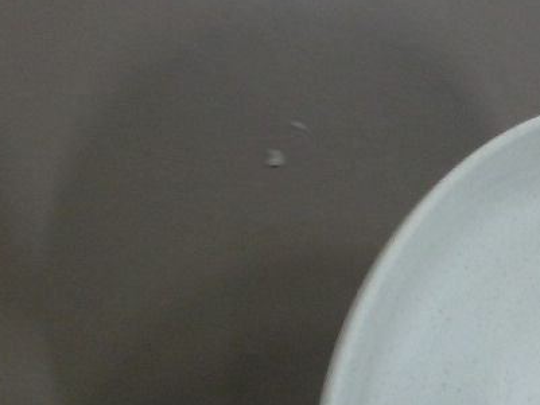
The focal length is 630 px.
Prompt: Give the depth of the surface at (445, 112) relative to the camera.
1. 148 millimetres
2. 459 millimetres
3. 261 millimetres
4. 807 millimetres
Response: 3

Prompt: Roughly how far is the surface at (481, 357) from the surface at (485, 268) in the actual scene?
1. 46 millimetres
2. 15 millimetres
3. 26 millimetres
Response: 3

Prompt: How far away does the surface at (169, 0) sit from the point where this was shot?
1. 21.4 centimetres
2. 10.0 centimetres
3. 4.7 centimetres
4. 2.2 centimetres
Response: 1

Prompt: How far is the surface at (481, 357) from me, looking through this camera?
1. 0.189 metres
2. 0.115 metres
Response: 1

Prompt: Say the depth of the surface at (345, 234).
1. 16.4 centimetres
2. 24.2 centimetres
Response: 2

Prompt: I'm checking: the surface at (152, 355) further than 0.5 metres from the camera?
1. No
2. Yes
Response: 1

